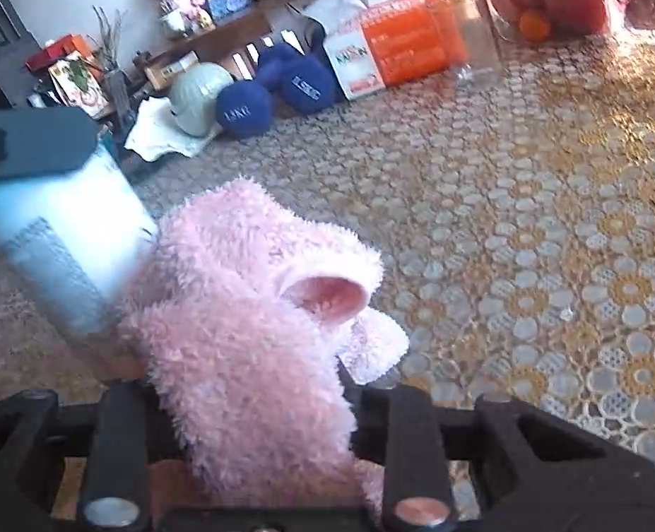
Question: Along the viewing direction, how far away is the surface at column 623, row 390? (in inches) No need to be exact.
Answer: 7 in.

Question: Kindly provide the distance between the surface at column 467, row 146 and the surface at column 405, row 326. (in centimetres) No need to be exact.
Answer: 17 cm.

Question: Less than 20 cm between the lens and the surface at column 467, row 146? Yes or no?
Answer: No.

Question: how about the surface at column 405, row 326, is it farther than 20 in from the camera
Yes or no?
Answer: No.

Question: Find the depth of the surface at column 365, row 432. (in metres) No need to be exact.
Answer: 0.09 m.

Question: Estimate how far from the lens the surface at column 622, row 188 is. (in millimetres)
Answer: 253 mm.

